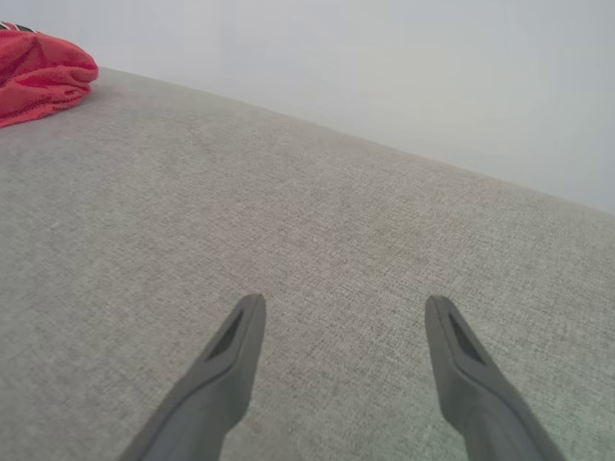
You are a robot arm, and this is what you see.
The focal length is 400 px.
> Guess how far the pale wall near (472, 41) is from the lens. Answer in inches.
Roughly 14 inches from the viewpoint.
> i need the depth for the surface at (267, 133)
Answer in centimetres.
Close to 28 centimetres.
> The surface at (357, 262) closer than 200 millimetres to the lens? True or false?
true
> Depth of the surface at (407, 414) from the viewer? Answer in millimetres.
Roughly 108 millimetres from the viewpoint.
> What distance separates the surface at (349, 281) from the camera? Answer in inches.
6 inches or so.
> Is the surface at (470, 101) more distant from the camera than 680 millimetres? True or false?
false
